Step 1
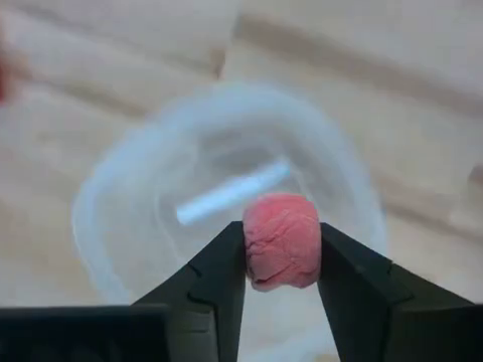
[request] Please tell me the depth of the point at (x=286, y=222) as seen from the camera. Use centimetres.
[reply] Around 9.1 cm.
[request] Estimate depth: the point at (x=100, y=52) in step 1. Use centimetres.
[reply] It's 21.9 cm away.
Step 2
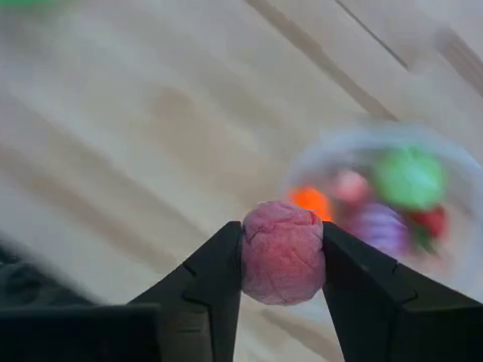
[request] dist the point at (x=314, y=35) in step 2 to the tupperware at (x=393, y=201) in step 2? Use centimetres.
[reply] They're about 14.8 cm apart.
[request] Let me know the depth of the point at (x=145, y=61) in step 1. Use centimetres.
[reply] About 21.8 cm.
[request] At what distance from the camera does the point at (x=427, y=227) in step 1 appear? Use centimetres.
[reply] Approximately 23.1 cm.
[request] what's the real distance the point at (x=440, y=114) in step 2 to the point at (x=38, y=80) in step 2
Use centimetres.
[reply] approx 34.8 cm
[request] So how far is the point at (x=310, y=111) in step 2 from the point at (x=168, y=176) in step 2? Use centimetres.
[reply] I get 14.2 cm.
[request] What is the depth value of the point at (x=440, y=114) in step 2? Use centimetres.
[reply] Depth: 26.9 cm.
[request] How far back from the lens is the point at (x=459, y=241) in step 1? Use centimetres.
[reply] That's 23.2 cm.
